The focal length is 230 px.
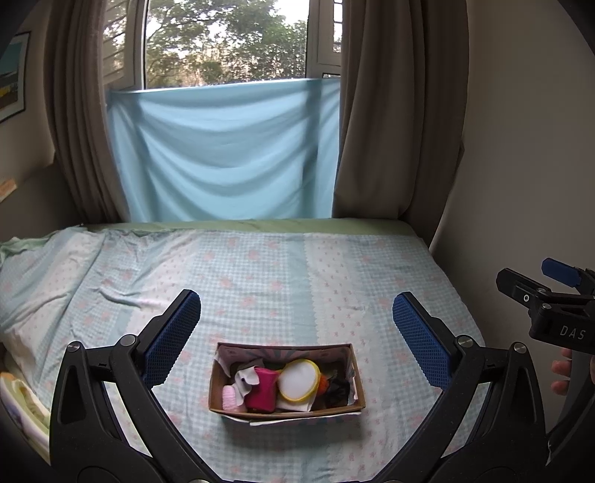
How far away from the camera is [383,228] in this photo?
101.4 cm

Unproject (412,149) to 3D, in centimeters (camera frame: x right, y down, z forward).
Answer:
(49.1, -33.7, 86.0)

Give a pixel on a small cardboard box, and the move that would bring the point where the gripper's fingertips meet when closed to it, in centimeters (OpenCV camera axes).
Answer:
(356, 386), offset (12.4, 30.6, 26.1)

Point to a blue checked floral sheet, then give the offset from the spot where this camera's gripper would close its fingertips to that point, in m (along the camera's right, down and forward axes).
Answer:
(260, 268), offset (-0.132, 0.108, 0.664)

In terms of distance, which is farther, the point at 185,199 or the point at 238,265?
the point at 185,199

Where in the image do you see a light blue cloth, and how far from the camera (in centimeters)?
(223, 156), 106.9 centimeters

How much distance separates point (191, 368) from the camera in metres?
0.48

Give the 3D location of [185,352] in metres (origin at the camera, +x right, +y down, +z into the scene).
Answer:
(-0.313, 0.346, 0.511)

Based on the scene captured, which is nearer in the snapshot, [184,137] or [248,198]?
[184,137]

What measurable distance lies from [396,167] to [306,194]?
1.698ft

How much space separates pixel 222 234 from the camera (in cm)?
93.1

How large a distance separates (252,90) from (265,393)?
1.12 meters

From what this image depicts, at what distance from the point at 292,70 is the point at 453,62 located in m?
0.74

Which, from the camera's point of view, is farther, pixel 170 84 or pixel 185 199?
pixel 185 199

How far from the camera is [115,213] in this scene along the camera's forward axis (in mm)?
993

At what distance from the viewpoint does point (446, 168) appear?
87.7 cm

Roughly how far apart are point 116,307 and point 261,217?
90.0 cm

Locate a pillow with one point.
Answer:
(34, 290)

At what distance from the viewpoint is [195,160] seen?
1.06 metres

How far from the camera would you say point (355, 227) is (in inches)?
39.79

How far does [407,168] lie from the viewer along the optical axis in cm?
89.3
